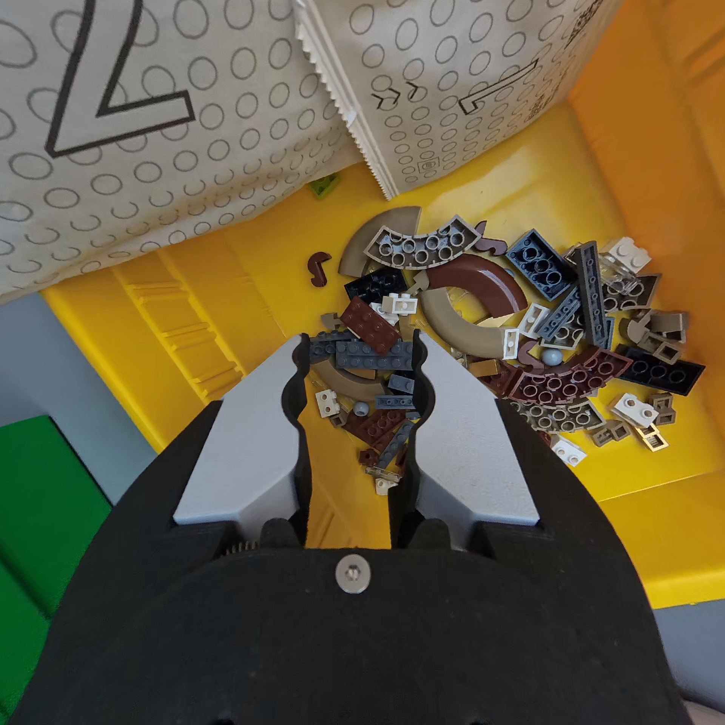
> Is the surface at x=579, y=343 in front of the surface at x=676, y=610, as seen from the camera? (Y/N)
Y.
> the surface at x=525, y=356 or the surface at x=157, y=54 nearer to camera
The surface at x=157, y=54.
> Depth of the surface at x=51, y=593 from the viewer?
15.5 cm.
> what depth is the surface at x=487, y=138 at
12.6 cm.
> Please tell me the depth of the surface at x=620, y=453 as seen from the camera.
17.0 cm.
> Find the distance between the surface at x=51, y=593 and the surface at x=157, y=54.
23.5 cm.
